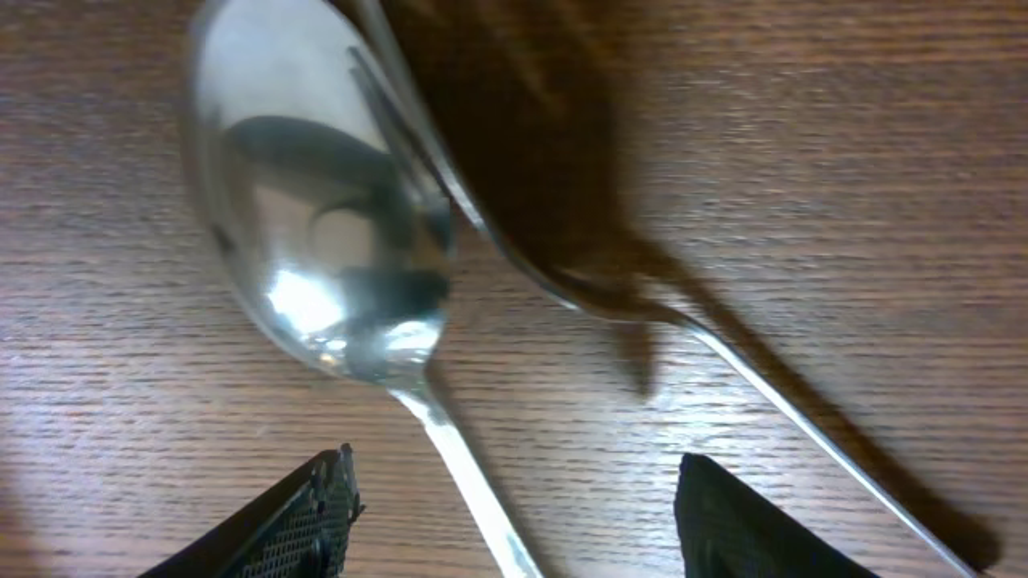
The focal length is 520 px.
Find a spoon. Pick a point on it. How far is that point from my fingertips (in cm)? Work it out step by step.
Where the fingertips would meet: at (508, 478), depth ≈ 9.5 cm
Spoon: at (323, 207), depth ≈ 8.2 cm
Forward = object depth - fingertip depth = 8.2 - 9.5 = -1.3 cm
Right of the fingertips ≈ -2.9 cm
Down from the fingertips ≈ -4.7 cm
Straight-line distance = √(forward² + right² + down²) = √((-1.3)² + (-2.9)² + (-4.7)²) = 5.7 cm
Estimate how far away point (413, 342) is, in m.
0.091
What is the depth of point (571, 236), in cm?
9.4
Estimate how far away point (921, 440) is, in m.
0.110
